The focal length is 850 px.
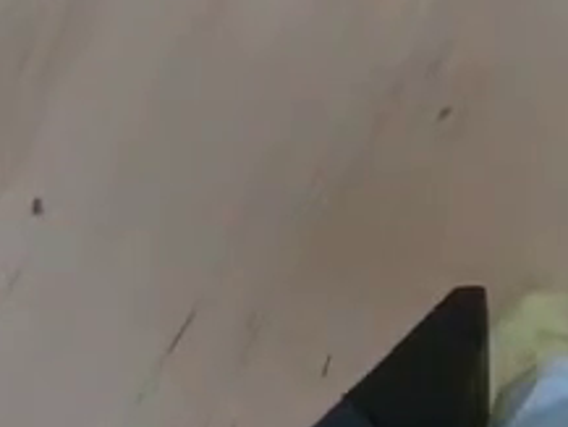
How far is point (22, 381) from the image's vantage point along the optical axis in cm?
15.5

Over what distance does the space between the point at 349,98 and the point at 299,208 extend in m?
0.02

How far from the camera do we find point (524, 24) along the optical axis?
0.13 metres

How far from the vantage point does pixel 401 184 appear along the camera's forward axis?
137mm

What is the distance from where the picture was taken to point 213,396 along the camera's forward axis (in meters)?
0.15

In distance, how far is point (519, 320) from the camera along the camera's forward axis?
0.13 metres

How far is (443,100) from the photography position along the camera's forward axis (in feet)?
0.44

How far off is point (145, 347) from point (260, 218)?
29 mm

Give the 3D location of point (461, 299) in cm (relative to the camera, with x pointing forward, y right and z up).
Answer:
(9.9, 2.1, -1.0)

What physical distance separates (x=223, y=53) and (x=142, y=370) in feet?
0.18

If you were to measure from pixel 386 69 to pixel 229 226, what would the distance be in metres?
0.04

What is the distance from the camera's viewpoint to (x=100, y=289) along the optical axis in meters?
0.15

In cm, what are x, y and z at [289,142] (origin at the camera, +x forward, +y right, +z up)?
(14.1, 0.1, 1.2)

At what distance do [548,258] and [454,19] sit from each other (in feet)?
0.14

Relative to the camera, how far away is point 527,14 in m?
0.13

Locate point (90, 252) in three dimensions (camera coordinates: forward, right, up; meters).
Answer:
(0.150, -0.030, -0.006)

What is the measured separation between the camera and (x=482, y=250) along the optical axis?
135 mm
